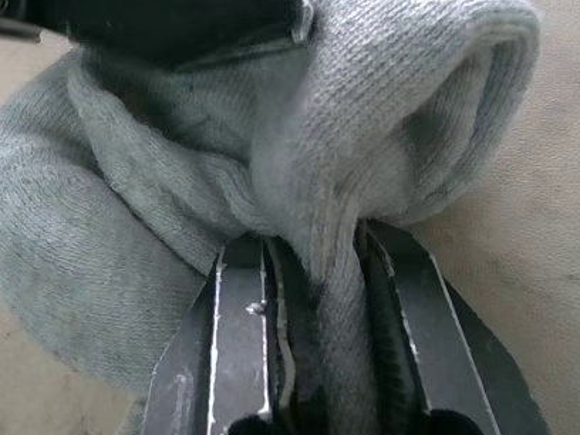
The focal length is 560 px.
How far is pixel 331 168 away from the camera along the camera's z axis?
0.07 metres

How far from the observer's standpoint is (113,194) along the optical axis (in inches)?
4.02

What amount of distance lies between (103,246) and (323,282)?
40mm

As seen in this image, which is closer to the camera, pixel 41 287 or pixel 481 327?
pixel 481 327

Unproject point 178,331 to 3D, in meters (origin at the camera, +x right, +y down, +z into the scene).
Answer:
(-0.014, 0.014, 0.068)

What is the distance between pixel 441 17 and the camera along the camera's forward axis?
0.07m

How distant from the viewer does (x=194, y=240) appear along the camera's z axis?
0.10 metres

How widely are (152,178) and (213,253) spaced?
0.02 metres

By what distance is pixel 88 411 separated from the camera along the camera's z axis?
0.11 metres

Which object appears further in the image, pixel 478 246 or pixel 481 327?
pixel 478 246

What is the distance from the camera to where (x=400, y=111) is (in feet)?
0.23

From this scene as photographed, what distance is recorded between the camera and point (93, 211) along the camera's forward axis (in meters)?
0.10

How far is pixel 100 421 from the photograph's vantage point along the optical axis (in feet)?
0.36

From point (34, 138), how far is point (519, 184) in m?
0.09

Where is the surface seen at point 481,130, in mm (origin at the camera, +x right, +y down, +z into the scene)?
(31, -14, 90)

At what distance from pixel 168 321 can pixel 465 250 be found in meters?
0.05

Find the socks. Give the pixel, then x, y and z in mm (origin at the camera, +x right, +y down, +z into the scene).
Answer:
[376, 84], at (11, -17, 69)

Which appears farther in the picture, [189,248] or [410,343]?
[189,248]
